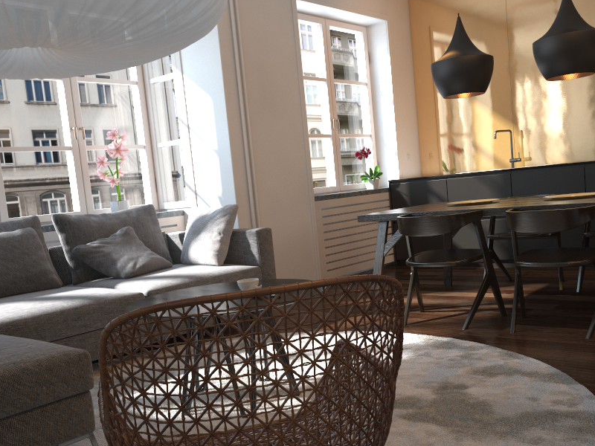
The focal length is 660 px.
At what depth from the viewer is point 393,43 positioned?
689 cm

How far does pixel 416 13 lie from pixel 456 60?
303cm

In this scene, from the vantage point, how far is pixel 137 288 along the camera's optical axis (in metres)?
3.82

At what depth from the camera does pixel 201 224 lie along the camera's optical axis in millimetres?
4569

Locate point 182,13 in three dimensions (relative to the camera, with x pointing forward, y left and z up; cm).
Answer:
(224, 38, 70)

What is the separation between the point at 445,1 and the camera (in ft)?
22.5

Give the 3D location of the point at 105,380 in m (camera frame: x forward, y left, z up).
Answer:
(1.31, 0.39, -0.32)

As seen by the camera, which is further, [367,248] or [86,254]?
[367,248]

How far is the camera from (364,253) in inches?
250

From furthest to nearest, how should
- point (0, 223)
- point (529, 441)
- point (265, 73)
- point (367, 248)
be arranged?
point (367, 248)
point (265, 73)
point (0, 223)
point (529, 441)

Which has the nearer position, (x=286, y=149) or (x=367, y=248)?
(x=286, y=149)

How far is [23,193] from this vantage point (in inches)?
1977

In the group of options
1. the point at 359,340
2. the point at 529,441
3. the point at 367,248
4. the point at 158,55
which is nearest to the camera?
the point at 529,441

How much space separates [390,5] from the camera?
6.86 meters

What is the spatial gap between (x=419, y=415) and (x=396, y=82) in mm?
5001

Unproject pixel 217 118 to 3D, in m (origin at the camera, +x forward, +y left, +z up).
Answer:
(5.12, 0.62, 0.80)

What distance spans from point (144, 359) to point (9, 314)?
2.70 feet

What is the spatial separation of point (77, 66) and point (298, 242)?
324 cm

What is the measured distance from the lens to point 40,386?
2177 mm

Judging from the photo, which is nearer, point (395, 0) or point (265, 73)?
point (265, 73)

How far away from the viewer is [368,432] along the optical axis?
4.73 feet

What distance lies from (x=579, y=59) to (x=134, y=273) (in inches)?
116

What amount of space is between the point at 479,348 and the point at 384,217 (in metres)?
1.26
